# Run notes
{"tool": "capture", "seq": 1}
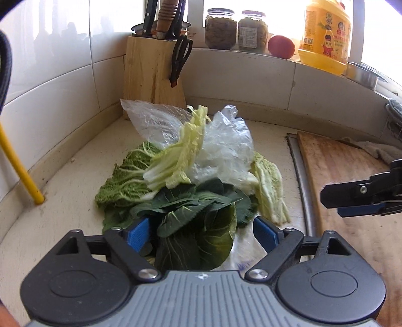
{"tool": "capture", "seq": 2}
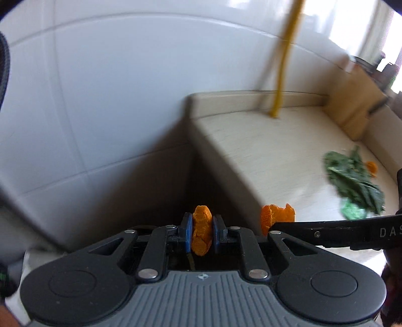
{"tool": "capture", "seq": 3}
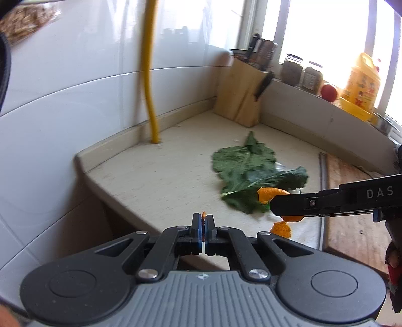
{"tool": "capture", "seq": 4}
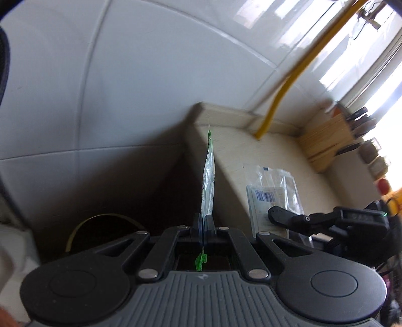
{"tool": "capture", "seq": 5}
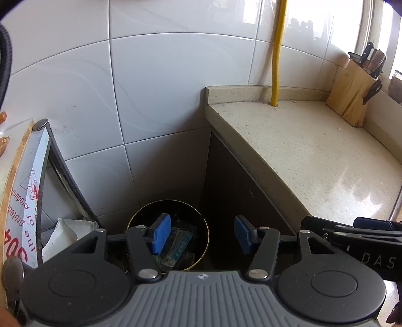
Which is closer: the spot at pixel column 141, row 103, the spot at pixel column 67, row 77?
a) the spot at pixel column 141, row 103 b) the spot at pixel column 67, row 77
b
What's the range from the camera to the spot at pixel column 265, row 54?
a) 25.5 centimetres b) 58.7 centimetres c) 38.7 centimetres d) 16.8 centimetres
c
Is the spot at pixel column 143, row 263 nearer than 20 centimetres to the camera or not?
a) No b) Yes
b
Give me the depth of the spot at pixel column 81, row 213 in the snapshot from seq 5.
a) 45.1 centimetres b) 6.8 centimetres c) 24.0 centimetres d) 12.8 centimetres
a
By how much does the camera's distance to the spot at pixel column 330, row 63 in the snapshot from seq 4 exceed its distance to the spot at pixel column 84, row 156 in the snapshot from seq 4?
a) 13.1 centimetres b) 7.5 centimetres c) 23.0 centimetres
b
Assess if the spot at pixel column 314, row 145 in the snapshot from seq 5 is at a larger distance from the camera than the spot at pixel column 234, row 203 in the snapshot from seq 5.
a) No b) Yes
a
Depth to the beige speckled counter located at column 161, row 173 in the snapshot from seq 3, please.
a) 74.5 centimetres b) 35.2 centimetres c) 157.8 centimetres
b
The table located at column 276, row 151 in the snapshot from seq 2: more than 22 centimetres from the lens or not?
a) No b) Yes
b
